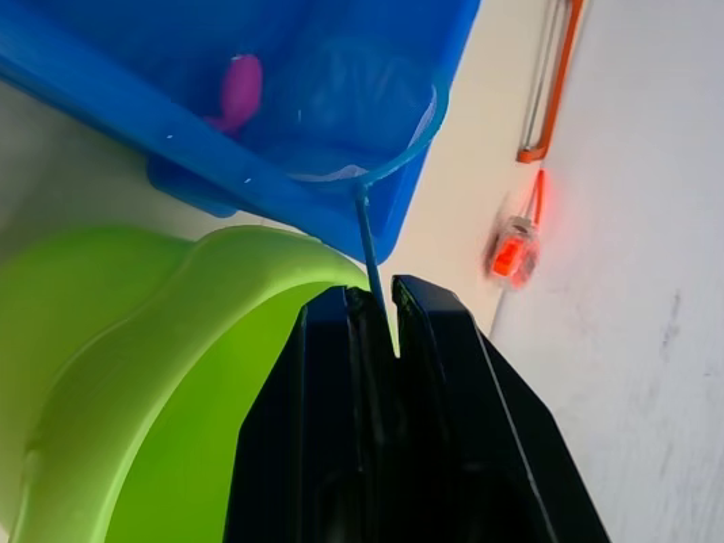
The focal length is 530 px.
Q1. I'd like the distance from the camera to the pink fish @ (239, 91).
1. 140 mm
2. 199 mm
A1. 2

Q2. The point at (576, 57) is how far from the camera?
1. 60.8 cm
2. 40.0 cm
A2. 1

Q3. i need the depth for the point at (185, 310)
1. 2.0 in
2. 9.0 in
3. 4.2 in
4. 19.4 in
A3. 3

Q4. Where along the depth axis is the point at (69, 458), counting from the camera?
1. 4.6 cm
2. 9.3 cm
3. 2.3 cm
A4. 2

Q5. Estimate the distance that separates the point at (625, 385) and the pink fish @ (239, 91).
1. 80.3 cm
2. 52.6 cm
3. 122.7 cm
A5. 2

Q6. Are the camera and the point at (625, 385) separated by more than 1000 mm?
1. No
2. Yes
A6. 1

